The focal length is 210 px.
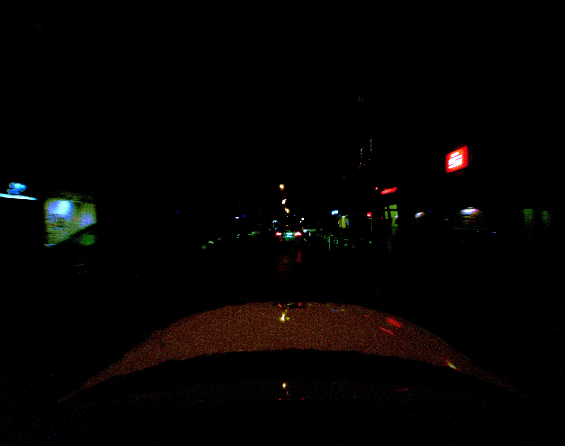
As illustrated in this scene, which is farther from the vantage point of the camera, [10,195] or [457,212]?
[457,212]

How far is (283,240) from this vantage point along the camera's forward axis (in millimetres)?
16440

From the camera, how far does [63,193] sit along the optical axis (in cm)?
845

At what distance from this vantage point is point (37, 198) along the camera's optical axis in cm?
763

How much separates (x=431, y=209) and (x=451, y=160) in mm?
2544

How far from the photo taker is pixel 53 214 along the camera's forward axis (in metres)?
8.69

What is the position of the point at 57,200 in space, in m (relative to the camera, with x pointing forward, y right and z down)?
(8.94, -9.67, -0.88)

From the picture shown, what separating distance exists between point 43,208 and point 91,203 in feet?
7.78

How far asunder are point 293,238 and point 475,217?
10.9 m

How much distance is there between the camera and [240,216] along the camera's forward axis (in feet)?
131

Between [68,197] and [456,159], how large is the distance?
17.1m

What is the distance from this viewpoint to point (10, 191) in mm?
6873

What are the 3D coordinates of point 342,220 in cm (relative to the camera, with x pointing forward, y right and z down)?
(4191, 1118, -18)

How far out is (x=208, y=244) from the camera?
557 inches

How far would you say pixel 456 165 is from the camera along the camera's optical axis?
8788mm

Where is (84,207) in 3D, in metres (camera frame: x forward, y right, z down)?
(10.06, -9.60, -0.66)

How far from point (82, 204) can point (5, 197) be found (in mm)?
3278

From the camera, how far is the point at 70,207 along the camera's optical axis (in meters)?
9.60

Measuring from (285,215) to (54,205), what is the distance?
12.4 m
